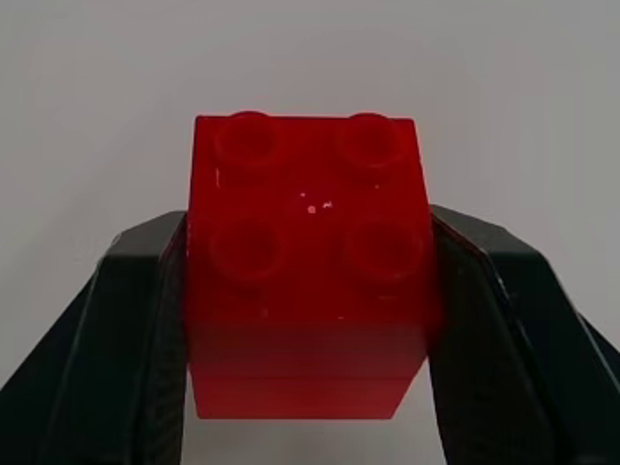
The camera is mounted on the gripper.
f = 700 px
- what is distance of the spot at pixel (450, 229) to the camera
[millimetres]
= 85
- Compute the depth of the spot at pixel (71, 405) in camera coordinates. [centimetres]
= 6.0
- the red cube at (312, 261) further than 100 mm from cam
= no
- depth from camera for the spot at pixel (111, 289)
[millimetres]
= 70
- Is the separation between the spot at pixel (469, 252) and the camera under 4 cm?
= no
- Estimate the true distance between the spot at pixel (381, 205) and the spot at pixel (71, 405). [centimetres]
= 4.6
